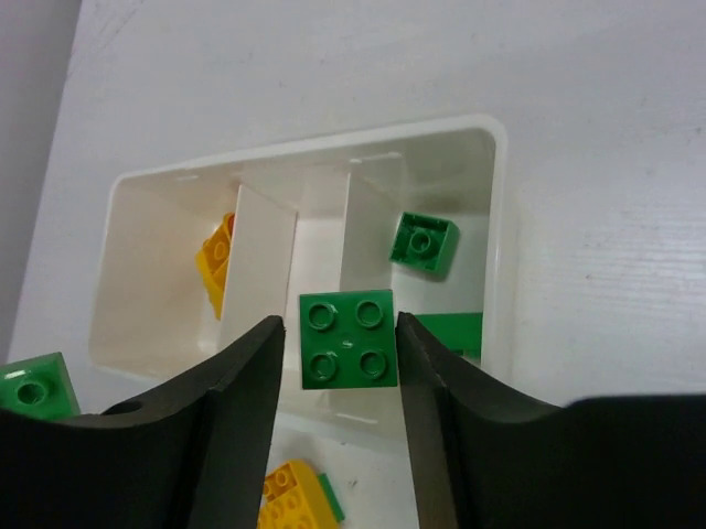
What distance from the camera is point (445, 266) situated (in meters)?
0.26

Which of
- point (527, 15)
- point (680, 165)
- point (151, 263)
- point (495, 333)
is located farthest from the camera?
point (151, 263)

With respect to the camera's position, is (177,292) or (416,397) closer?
(416,397)

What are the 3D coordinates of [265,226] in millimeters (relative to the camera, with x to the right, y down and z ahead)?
(-63, -29, 306)

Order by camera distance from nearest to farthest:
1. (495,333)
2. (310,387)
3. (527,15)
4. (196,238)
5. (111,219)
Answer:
(310,387)
(495,333)
(527,15)
(111,219)
(196,238)

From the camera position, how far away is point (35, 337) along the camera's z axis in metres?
0.54

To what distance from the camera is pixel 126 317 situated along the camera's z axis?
0.33 meters

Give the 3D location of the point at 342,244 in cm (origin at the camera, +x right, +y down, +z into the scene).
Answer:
(-0.7, -1.3, 23.4)

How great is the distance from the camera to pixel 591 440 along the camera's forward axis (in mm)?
34

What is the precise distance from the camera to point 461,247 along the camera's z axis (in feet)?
0.87

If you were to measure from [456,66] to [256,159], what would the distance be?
152 millimetres

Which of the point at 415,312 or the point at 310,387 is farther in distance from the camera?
the point at 415,312

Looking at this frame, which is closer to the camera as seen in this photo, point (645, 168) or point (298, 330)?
point (645, 168)

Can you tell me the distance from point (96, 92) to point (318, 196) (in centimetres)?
45.1

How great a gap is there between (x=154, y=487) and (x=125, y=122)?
55.0 cm

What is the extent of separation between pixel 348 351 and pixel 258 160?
0.15 m

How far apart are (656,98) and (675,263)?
8.9 centimetres

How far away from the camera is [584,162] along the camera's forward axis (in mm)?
241

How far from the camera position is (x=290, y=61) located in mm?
377

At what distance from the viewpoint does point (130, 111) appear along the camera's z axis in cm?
50.5

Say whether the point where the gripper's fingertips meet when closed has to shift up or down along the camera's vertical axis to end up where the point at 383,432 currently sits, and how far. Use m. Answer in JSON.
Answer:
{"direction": "down", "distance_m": 0.051}

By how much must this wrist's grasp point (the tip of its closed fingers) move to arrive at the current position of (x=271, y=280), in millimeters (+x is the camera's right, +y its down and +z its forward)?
(-54, -10, 164)

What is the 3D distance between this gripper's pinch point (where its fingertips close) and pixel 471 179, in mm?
123

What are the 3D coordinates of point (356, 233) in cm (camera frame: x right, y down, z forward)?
(0.1, -1.9, 24.6)

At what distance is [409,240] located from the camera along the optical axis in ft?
0.87

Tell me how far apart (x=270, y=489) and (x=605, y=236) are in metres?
0.25

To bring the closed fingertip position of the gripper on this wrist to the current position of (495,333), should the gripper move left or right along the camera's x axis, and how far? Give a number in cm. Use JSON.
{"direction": "right", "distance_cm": 5.8}
